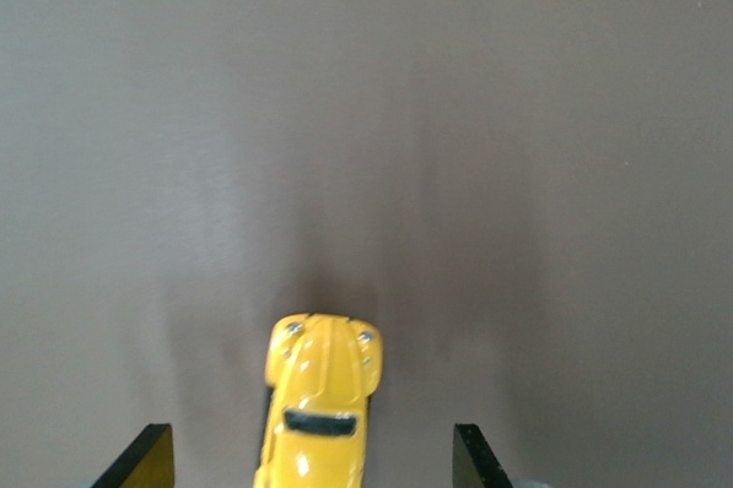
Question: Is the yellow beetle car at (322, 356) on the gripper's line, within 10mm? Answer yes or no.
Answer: no

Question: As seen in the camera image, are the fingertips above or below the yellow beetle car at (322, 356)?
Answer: below

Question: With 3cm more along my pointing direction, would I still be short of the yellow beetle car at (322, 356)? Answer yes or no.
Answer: no

